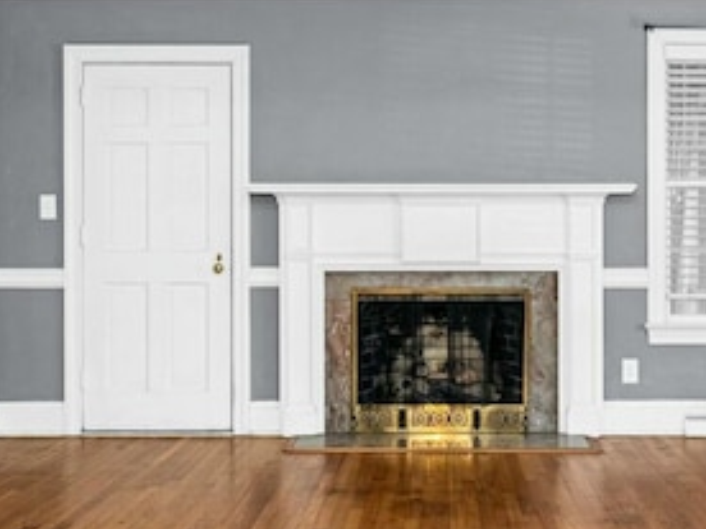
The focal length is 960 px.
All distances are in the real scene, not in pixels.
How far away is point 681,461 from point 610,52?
7.73ft

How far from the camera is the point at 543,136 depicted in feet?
18.2

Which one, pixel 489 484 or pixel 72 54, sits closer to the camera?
pixel 489 484

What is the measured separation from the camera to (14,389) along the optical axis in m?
5.82

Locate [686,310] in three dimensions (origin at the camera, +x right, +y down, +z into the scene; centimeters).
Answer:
(197, 27, 549)

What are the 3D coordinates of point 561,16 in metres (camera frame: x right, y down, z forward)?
(1.22, -1.45, 5.50)

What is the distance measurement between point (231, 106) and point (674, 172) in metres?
2.62

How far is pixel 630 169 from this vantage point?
18.0 feet

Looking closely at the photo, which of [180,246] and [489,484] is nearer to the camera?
[489,484]

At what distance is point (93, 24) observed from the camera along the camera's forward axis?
5752 mm

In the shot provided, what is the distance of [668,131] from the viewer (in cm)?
547

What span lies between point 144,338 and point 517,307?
2.19 meters

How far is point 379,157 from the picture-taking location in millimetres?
5647

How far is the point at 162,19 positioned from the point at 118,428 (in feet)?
7.90

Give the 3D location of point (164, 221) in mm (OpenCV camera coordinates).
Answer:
(-1082, -257, 5722)

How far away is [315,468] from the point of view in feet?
16.0

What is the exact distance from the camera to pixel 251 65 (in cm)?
568

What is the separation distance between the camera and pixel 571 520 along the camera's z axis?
3.90 meters

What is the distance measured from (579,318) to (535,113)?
1221 millimetres

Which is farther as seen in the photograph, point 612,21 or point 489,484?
point 612,21

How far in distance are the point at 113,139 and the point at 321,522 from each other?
2.83 m
